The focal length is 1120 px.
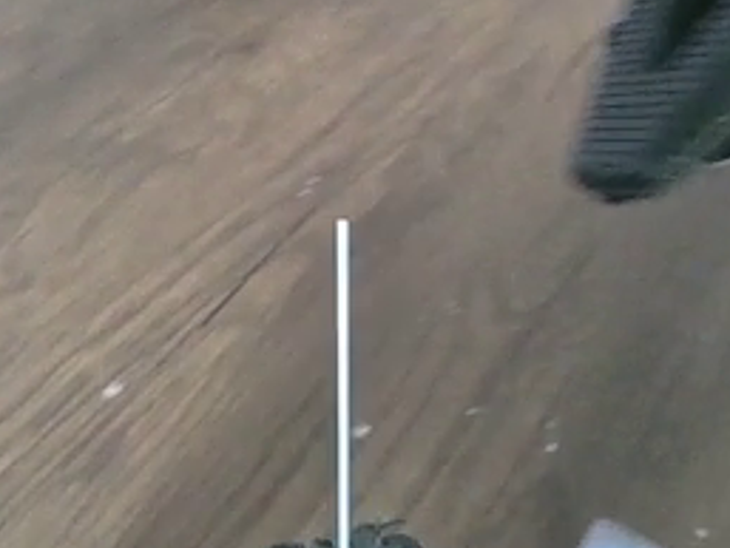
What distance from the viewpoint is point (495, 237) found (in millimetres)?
416

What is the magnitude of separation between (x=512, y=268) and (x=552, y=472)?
0.304 ft

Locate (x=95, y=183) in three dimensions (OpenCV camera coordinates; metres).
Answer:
(-0.113, -0.038, 0.462)

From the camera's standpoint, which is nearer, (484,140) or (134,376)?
(134,376)

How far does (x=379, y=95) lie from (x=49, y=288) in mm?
173

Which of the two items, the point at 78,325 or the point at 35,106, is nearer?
the point at 78,325

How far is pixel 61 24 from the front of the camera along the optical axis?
574mm

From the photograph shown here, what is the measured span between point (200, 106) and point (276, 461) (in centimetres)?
21.2

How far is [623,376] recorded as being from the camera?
1.179 feet

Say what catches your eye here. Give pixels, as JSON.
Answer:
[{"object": "card", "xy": [342, 393]}]

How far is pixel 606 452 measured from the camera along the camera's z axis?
337 millimetres

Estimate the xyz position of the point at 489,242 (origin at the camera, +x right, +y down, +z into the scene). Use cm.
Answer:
(4.6, -1.2, 41.5)

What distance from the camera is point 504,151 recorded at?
45.8 cm

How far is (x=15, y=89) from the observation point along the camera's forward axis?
528 millimetres

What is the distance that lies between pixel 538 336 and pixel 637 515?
7.5 cm

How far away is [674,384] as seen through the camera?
35.6cm

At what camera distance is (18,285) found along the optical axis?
16.40 inches

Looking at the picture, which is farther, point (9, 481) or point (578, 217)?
point (578, 217)
